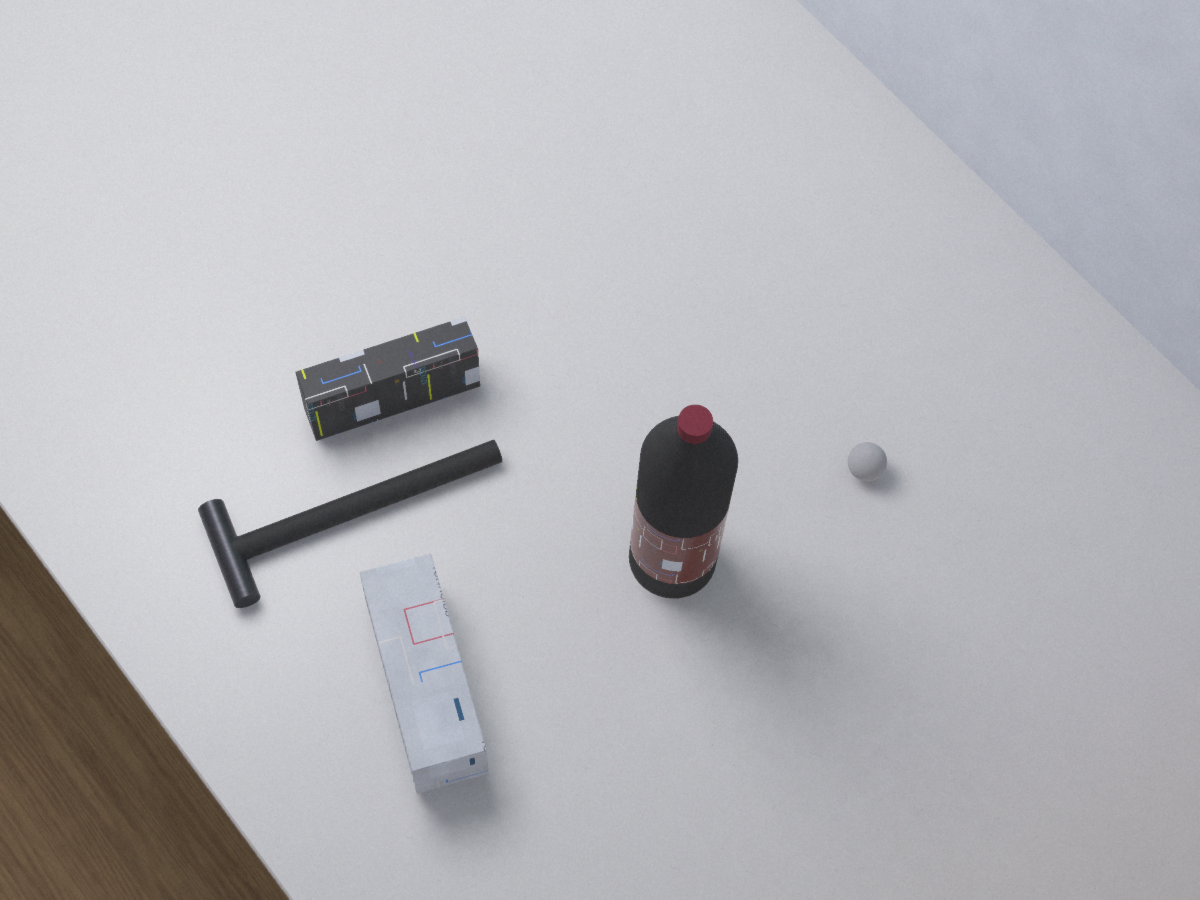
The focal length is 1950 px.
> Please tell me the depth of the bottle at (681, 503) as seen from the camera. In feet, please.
5.6 ft
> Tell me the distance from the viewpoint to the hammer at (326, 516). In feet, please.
6.3 ft
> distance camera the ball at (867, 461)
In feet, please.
6.4 ft
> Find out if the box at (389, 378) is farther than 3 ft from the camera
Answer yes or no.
yes
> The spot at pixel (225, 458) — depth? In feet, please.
6.5 ft
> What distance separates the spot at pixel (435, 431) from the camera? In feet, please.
6.5 ft
